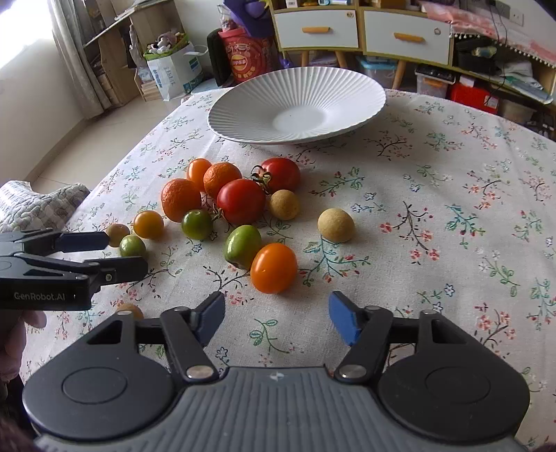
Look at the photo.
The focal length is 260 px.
- between the small orange tomato at (275, 264) and the cloth at (447, 188) which is further from camera
- the cloth
- Could a parallel gripper set to 6 cm close around the small orange tomato at (275, 264)? True or false?
- true
- Seen from the camera, which is farther off, the green fruit at (242, 245) or the white ribbed plate?
- the white ribbed plate
